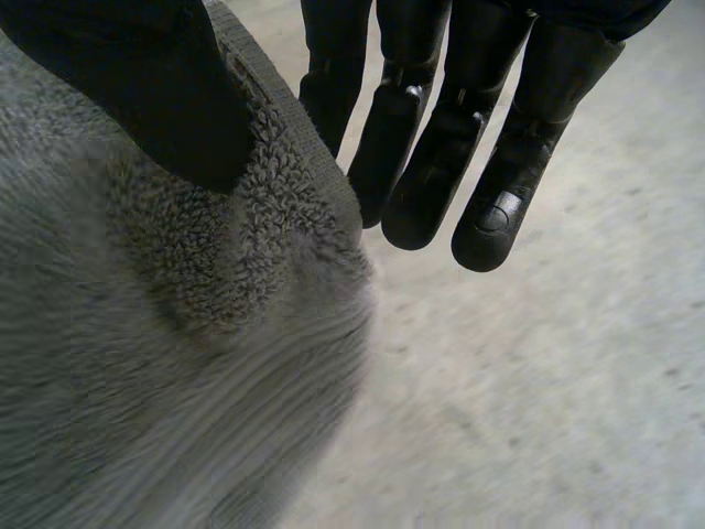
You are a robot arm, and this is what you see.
1. Does pixel (681, 95) appear closer to the camera than pixel (378, 511) in this picture?
(1) Yes
(2) No
(2) No
2. Does pixel (402, 494) appear closer to the camera than pixel (486, 279) in this picture?
(1) Yes
(2) No
(1) Yes
3. how far is pixel (503, 477) from pixel (616, 463) in real life
(1) 28.0 centimeters
(2) 15.2 centimeters
(3) 51.6 centimeters
(2) 15.2 centimeters
4. Camera-to-pixel (503, 477) range?
(1) 141.3 centimeters
(2) 33.1 centimeters
(3) 53.7 centimeters
(4) 87.2 centimeters
(3) 53.7 centimeters
5. what is distance between pixel (486, 279) and pixel (378, 511)
(1) 35.1 centimeters
(2) 18.7 centimeters
(3) 10.0 centimeters
(1) 35.1 centimeters
6. If I'm looking through this camera, how far away is pixel (372, 363)?
(1) 86.6 centimeters
(2) 58.6 centimeters
(3) 39.7 centimeters
(4) 26.9 centimeters
(2) 58.6 centimeters
7. In three-dimensional space, how far apart are pixel (372, 363) and pixel (681, 95)?
(1) 83.3 centimeters
(2) 49.3 centimeters
(3) 29.1 centimeters
(1) 83.3 centimeters
8. Compute the depth of pixel (616, 463) in camera coordinates.
(1) 15.5 centimeters
(2) 36.2 centimeters
(3) 55.4 centimeters
(4) 23.7 centimeters
(3) 55.4 centimeters
